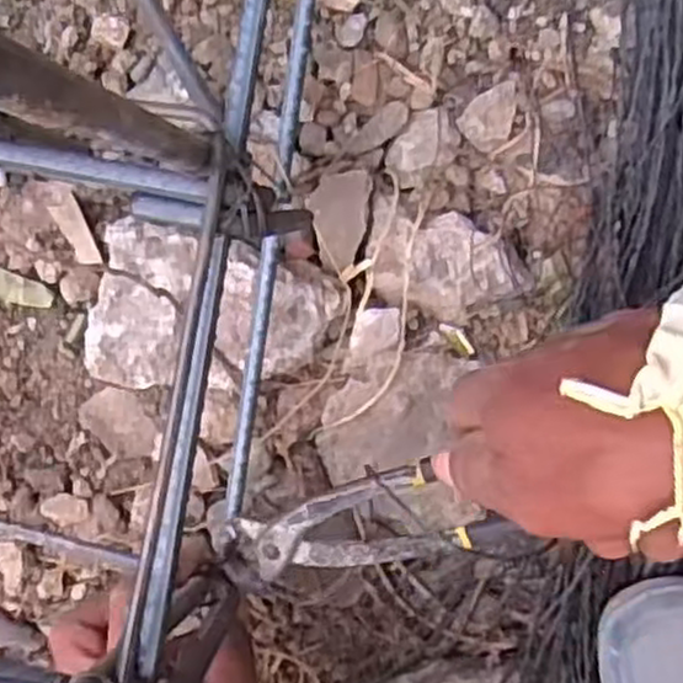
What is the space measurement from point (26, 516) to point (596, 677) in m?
0.319

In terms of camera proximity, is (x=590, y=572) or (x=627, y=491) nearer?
(x=627, y=491)

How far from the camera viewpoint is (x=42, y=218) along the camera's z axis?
46.3 cm

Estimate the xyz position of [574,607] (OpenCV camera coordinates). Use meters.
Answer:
(0.121, 0.139, 0.494)

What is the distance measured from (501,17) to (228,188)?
233 millimetres

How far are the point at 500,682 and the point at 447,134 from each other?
287mm

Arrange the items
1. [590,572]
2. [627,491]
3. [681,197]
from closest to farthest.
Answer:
[627,491] → [681,197] → [590,572]

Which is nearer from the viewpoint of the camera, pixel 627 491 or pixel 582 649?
pixel 627 491

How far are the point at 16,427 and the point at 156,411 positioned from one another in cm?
7.9

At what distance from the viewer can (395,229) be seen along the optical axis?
0.459 meters

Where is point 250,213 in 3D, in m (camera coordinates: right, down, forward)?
(-0.029, -0.041, 0.288)

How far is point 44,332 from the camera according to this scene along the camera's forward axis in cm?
48.0

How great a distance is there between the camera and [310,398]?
1.581 ft

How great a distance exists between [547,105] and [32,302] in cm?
28.5

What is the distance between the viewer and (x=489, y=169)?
1.534 feet

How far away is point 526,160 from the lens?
46.0cm

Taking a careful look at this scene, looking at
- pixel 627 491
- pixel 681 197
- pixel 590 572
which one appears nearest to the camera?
pixel 627 491

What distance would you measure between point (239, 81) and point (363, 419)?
0.229 m

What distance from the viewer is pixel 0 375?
490 millimetres

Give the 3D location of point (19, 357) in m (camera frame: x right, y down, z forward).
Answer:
(-0.177, 0.009, 0.487)

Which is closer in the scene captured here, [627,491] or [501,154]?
[627,491]

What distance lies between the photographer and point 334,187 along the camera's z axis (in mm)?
463

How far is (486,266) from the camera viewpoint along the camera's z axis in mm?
455
